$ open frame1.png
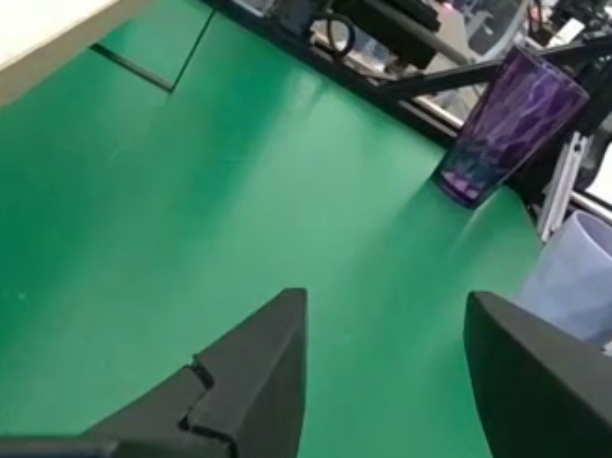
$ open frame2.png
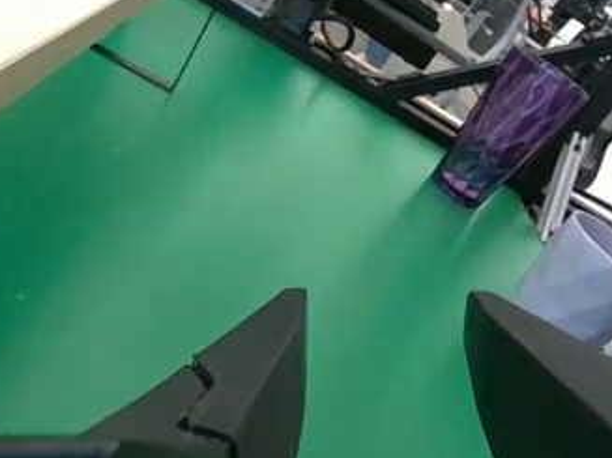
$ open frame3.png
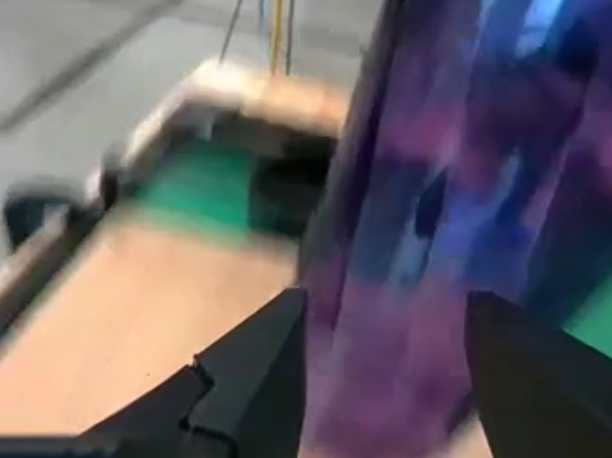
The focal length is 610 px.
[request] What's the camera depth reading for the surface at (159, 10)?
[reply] 289.2 cm
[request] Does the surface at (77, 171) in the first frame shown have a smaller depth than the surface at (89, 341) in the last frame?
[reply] no
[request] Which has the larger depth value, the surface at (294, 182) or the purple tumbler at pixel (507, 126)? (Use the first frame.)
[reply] the purple tumbler at pixel (507, 126)
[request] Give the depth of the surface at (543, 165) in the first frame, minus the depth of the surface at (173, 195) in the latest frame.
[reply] 22.0 cm
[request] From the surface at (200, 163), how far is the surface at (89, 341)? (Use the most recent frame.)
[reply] 34.7 cm
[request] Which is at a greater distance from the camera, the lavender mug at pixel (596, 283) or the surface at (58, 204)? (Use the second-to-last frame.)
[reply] the lavender mug at pixel (596, 283)
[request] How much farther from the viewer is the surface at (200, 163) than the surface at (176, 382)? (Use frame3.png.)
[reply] 49.5 cm
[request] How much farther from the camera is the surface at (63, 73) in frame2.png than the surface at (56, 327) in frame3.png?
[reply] 18.2 cm
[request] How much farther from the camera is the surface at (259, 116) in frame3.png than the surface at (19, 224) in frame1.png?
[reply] 31.9 cm
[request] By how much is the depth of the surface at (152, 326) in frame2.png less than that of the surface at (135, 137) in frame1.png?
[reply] 11.9 cm
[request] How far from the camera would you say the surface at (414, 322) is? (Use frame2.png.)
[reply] 41.7 cm
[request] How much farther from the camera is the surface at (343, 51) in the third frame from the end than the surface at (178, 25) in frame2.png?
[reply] 14.7 cm
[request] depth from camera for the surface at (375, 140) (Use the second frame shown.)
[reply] 64.4 cm
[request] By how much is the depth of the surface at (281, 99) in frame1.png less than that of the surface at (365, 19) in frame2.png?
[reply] 14.3 cm
